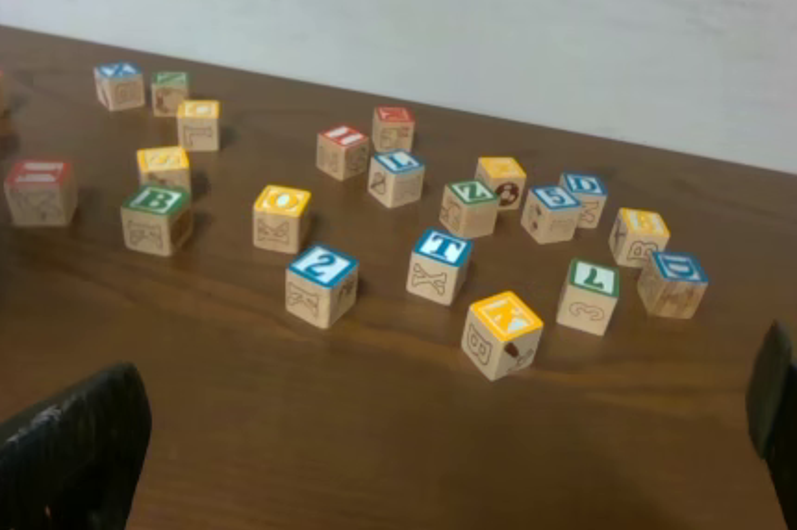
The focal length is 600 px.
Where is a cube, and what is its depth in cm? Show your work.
Location: (438, 265)
Edges: (427, 297), (449, 236)
Size in pixels = sqrt((449 - 427)^2 + (297 - 236)^2) = 65 px
Physical size: about 3.9 cm
Distance from the camera = focal length * physical size / size in pixels = 600 * 3.9 / 65 = 36.0 cm
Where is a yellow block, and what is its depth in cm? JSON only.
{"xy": [505, 312], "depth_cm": 31.5}
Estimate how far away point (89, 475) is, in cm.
7.8
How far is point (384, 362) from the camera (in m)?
0.32
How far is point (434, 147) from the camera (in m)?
0.54
